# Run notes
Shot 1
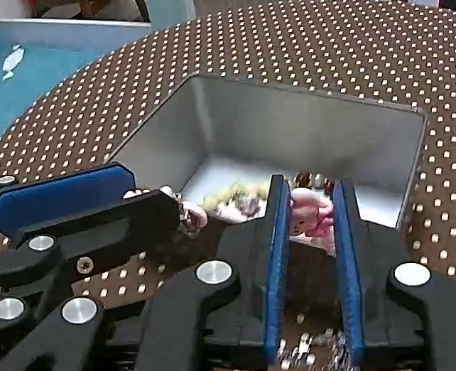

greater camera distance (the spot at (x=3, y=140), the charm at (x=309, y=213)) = spot at (x=3, y=140)
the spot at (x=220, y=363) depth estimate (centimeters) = 7.5
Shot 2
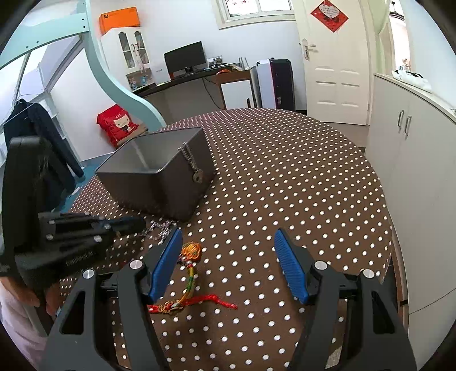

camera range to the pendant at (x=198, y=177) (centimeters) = 19.8
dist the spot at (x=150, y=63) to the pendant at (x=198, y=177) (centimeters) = 248.6
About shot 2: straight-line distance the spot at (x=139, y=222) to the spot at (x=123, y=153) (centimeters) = 13.2
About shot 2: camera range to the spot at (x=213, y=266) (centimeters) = 14.1
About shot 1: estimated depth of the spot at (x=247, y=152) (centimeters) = 28.7
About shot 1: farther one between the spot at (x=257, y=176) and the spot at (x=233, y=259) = spot at (x=257, y=176)
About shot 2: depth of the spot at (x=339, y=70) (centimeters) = 132.3
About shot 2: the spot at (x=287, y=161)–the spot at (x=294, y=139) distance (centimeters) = 6.6
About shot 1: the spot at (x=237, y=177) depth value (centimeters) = 28.9
